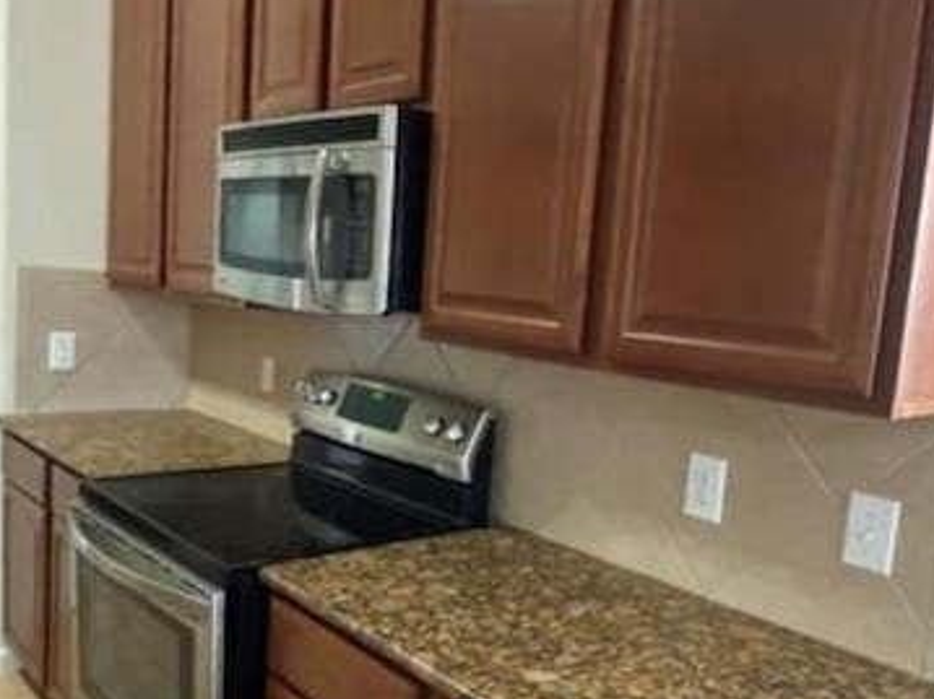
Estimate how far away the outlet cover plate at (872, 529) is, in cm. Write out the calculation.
Endpoints: (876, 495), (866, 573)
True size ≈ 12.9 cm
Size in pixels = √((876 - 866)² + (573 - 495)²) = 79 px
Focal length ≈ 970 px
Distance from the camera = focal length · true size / size in pixels = 970 · 12.9 / 79 = 158.4 cm
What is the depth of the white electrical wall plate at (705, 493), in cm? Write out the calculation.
Endpoints: (709, 454), (700, 523)
True size ≈ 13.0 cm
Size in pixels = √((709 - 700)² + (523 - 454)²) = 70 px
Distance from the camera = focal length · true size / size in pixels = 970 · 13.0 / 70 = 180.1 cm
